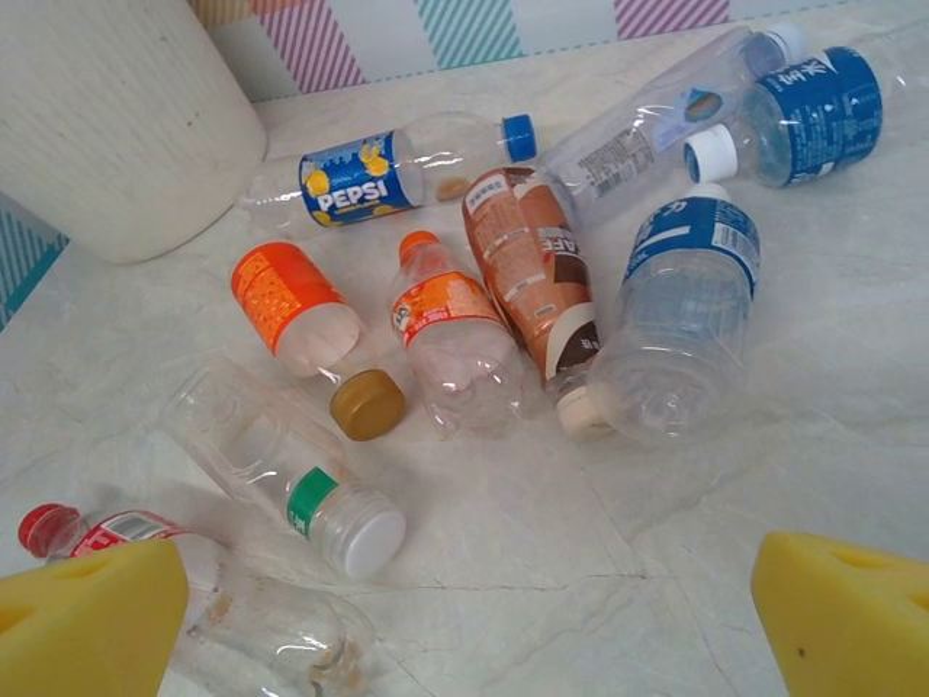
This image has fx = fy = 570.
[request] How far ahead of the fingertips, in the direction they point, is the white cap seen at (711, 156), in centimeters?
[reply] 26.9 cm.
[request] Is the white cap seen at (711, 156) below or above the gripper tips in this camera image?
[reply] In the camera image, the white cap seen at (711, 156) is above the gripper tips.
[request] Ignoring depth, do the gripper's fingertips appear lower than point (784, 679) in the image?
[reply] No.
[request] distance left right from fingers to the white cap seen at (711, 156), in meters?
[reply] 0.141 m right, roughly.
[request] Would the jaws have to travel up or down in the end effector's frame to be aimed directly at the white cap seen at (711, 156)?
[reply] It's up.
